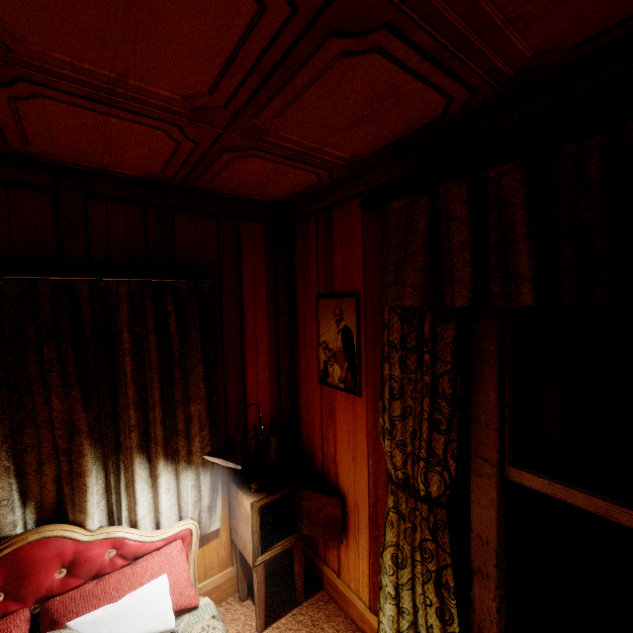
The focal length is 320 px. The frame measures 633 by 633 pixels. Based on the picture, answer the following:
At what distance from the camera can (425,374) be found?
4.57ft

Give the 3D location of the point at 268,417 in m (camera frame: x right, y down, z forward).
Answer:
(-0.38, 0.80, 2.51)

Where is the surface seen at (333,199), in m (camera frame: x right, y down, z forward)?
(0.11, -0.77, 2.09)

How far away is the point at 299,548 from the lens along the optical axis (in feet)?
7.37

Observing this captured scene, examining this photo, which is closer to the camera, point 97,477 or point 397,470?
point 397,470

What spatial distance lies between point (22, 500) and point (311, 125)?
2.30 metres

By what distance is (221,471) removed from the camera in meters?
2.19

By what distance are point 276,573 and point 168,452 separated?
57.9 inches

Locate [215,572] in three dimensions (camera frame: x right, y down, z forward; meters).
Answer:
(-0.73, 1.84, 2.27)

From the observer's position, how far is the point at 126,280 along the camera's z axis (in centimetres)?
182

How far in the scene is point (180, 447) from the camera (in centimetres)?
204

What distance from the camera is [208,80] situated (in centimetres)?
107

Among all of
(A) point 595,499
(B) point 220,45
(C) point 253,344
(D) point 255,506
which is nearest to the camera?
(B) point 220,45

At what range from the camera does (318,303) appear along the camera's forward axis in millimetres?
2260

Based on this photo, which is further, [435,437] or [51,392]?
[51,392]

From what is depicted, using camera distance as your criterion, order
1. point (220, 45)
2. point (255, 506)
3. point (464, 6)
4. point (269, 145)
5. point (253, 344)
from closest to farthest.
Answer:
1. point (464, 6)
2. point (220, 45)
3. point (269, 145)
4. point (255, 506)
5. point (253, 344)

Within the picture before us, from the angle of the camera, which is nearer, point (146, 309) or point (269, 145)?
point (269, 145)

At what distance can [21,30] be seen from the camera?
86 centimetres

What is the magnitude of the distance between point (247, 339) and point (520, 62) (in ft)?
6.76

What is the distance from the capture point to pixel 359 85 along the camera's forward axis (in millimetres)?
1116

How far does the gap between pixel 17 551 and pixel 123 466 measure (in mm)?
513

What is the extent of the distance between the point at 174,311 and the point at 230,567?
194 centimetres

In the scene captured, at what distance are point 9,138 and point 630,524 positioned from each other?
9.24 ft
